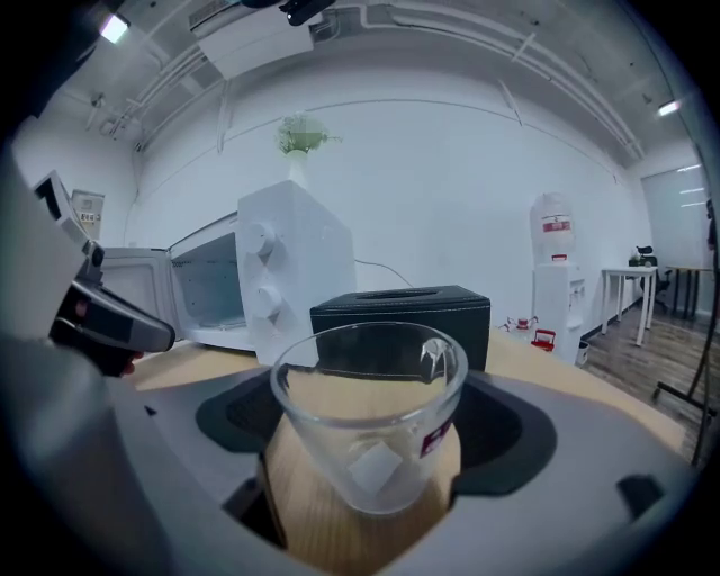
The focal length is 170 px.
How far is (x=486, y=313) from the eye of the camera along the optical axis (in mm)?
149

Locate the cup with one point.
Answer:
(372, 417)

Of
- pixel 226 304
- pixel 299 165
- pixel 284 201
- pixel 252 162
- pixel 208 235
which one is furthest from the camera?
pixel 252 162

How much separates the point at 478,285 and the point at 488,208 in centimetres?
45.0

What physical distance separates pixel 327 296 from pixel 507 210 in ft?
3.846

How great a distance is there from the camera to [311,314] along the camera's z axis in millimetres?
199

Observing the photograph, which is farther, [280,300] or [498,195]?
[498,195]

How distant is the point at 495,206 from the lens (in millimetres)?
787

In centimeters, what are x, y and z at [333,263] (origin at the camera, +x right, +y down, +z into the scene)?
(-5.4, -4.5, 30.6)

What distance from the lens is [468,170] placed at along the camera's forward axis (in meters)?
0.760

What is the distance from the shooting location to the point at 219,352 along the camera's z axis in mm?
286

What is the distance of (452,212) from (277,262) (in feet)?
2.999

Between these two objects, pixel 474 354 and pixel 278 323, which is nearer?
pixel 474 354

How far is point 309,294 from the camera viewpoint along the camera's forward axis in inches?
8.19

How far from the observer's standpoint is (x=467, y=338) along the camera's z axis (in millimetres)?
157

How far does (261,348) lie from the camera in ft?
0.699

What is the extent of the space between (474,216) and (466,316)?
0.923m

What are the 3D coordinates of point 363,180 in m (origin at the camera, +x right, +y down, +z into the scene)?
(0.005, -0.553, 0.785)
